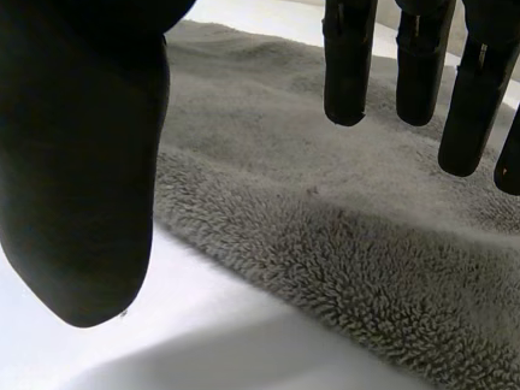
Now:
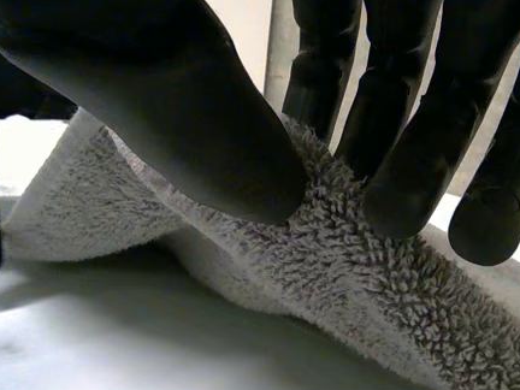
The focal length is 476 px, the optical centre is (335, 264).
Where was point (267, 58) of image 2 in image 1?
out of view
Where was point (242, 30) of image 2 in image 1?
out of view
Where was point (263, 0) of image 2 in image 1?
out of view
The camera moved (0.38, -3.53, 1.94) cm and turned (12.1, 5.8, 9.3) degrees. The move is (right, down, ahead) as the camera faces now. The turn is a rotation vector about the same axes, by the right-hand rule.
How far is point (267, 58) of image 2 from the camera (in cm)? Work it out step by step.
In image 1: out of view, so can't triangulate
Estimated depth ≈ 94.5 cm
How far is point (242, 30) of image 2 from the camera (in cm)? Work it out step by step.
In image 1: out of view, so can't triangulate
Estimated depth ≈ 88.1 cm
